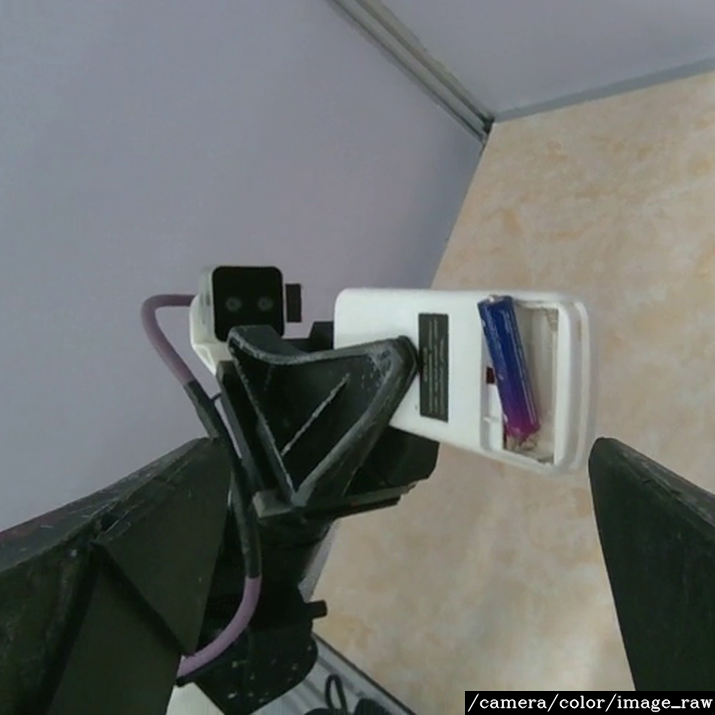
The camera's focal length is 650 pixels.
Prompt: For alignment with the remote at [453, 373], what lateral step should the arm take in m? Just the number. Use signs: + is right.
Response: +0.015

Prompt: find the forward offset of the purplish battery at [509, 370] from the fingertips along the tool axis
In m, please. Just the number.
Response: 0.041

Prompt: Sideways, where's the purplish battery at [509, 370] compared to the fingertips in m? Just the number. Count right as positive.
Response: +0.030

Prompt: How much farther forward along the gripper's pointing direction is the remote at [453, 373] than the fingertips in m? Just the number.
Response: 0.055

